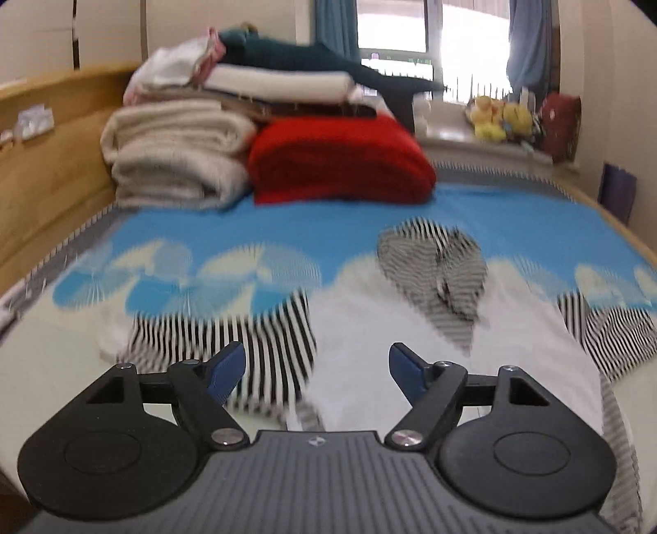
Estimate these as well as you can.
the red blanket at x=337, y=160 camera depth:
0.849 m
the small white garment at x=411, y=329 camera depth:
0.495 m
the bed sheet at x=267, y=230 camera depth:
0.790 m
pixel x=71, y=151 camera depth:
0.741 m
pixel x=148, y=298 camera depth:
0.563 m
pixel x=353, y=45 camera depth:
1.471 m
